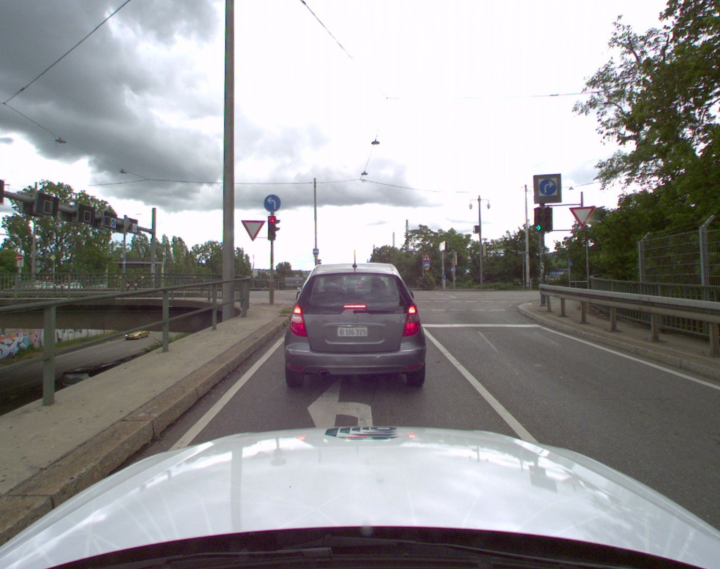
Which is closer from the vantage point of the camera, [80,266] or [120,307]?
[120,307]

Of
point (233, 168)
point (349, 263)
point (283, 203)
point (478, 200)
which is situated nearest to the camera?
point (349, 263)

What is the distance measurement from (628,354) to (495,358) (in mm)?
2328

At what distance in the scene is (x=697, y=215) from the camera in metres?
12.6

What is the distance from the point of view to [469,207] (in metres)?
29.0

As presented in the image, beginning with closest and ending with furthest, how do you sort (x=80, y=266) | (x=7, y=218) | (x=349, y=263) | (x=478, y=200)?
(x=349, y=263) < (x=478, y=200) < (x=7, y=218) < (x=80, y=266)

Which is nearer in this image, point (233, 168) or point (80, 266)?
point (233, 168)

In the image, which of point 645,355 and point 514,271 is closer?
point 645,355

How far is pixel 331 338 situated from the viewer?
5241 mm

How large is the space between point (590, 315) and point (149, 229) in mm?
39289

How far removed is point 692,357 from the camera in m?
6.56

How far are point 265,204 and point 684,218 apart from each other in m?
13.1

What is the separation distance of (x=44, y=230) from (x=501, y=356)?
269 feet

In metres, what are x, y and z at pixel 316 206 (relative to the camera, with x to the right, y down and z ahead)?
(-4.71, -8.35, 46.35)

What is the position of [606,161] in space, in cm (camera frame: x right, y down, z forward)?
(1086, -540, 1914)

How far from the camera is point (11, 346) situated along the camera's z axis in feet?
144

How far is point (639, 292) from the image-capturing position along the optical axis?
10017 mm

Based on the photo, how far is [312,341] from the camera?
5.25m

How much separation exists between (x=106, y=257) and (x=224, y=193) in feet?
260

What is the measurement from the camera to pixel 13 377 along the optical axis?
34606 millimetres

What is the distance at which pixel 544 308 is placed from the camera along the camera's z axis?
14158 millimetres

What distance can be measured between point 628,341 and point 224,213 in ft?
31.8

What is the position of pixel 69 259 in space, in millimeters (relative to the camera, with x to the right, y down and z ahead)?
(-51439, -4485, 76555)
